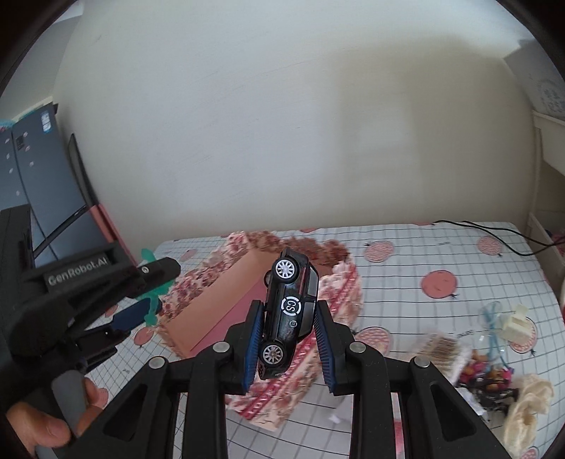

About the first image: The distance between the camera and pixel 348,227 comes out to 52.2 centimetres.
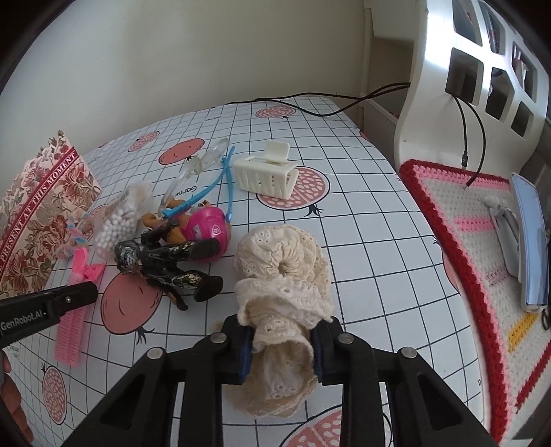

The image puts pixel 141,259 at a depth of 11.7 centimetres.
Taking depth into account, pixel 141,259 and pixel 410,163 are 29.8 centimetres apart.
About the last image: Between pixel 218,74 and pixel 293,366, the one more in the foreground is pixel 293,366.
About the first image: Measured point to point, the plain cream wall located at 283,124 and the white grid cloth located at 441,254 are 46.6 centimetres apart.
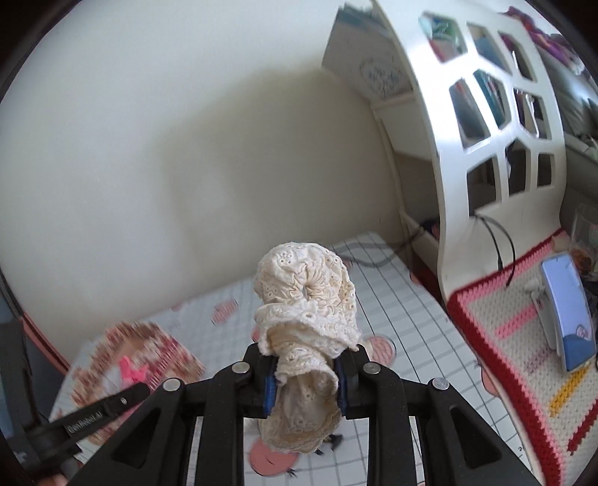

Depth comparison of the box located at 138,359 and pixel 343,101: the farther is pixel 343,101.
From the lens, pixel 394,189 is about 52.0 centimetres away.
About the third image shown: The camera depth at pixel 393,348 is 27.5 centimetres.
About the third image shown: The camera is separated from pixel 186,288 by 62.2 centimetres.
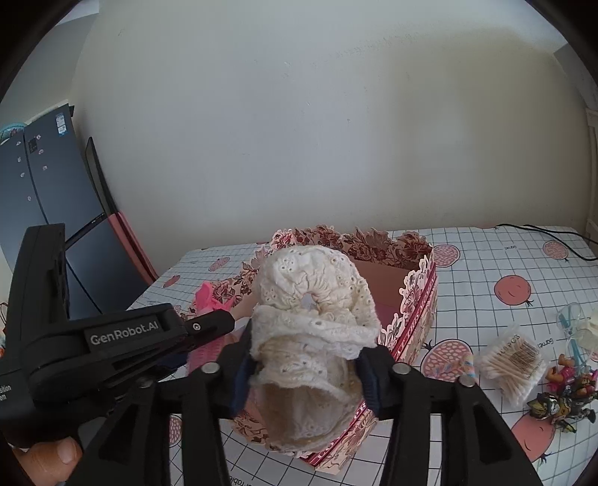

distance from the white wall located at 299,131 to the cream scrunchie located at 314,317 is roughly 52.3 centimetres
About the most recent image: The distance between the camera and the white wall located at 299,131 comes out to 48.7 centimetres.
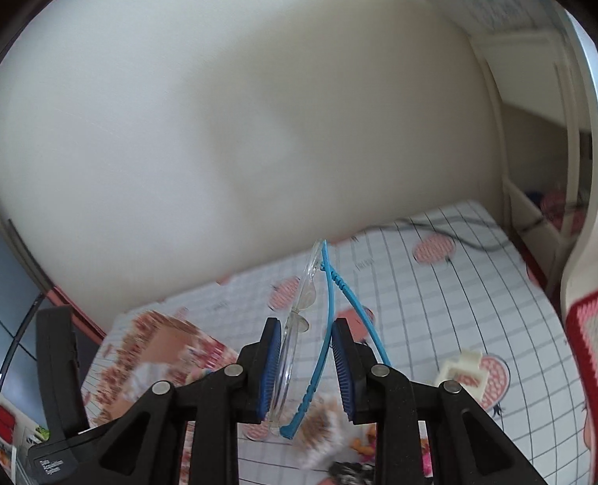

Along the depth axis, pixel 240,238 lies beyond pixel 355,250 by 15.4 centimetres.
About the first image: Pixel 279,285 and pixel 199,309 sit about 30.1 centimetres from each other.
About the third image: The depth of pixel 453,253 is 27.7 centimetres.
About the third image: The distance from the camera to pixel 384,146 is 46.6 centimetres.
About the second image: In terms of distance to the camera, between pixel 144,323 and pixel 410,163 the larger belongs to pixel 410,163.
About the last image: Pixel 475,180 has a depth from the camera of 37.8 centimetres.
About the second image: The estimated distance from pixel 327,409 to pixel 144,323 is 13.5 centimetres.
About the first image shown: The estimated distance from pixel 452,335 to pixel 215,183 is 73.0 centimetres.
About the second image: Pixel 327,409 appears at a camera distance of 9.1 centimetres.
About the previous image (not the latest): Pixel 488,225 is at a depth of 40.0 centimetres.
